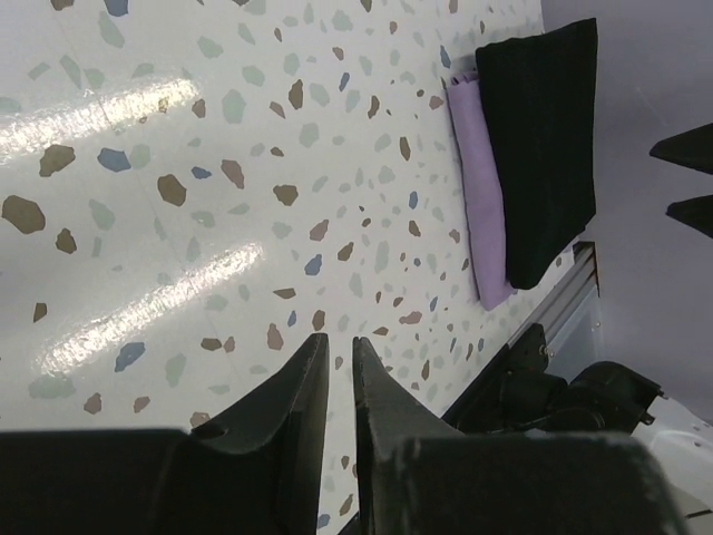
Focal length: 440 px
estimated 3D distance, the spot at column 538, row 356 to the spot at column 244, row 385: 41.6 centimeters
the spot at column 30, row 417/the spot at column 603, row 70 farther from lens: The spot at column 603, row 70
far object the spot at column 244, row 385 vs the spot at column 107, row 147: The spot at column 244, row 385
